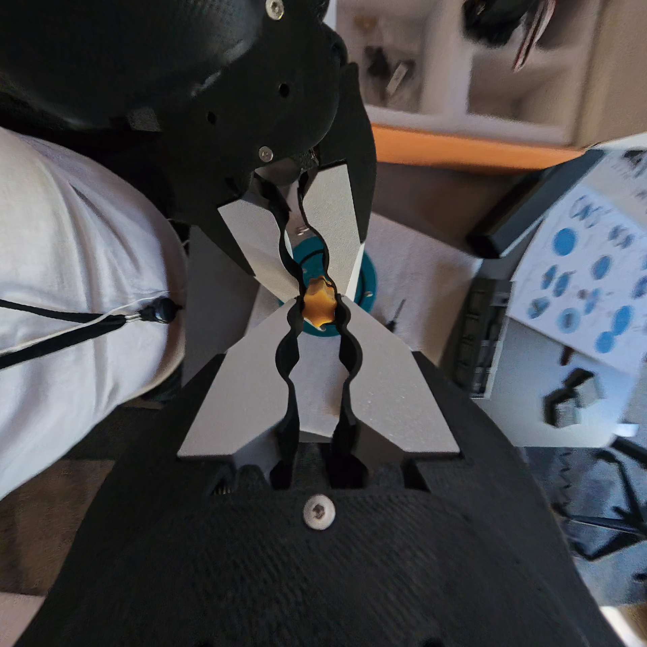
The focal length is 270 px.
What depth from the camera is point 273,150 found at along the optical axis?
0.114 meters

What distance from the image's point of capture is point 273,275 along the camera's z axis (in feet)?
0.514

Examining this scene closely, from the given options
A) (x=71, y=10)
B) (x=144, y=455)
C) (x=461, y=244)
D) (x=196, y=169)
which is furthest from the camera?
(x=461, y=244)

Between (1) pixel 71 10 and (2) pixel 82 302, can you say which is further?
(2) pixel 82 302

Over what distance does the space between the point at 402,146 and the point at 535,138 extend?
14.1 cm

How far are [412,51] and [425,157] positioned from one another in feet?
0.376

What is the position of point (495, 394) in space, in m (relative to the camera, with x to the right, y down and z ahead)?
(0.280, 0.116, 0.442)

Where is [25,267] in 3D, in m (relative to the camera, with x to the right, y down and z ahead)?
(-0.250, -0.047, 0.228)

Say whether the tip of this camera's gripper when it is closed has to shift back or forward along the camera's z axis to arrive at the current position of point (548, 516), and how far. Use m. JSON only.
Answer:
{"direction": "back", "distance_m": 0.100}

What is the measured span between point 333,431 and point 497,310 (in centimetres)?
28.4

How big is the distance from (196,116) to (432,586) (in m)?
0.152

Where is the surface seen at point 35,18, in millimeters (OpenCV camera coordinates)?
(-40, -42, 38)

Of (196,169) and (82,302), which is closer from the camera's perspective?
(196,169)

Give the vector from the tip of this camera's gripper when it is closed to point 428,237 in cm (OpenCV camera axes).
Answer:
(14.3, -10.2, 21.1)

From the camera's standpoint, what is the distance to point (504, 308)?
366 mm

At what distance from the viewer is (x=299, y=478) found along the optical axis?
122.9cm

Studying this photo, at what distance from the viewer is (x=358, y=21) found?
0.953 ft

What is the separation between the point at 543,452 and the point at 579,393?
1.315 metres

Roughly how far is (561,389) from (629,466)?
1.863 meters

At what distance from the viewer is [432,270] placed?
0.375 meters

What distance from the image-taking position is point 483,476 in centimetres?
5.9

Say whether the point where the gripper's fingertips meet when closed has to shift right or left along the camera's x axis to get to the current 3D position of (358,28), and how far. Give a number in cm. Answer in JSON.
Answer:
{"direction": "right", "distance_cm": 3.9}

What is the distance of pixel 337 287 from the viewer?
16.4 cm

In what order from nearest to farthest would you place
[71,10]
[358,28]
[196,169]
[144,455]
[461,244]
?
1. [71,10]
2. [144,455]
3. [196,169]
4. [358,28]
5. [461,244]

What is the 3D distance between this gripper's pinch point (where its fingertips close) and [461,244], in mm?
310

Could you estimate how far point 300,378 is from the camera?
0.376 metres

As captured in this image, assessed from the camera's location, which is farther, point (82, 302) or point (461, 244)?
point (461, 244)
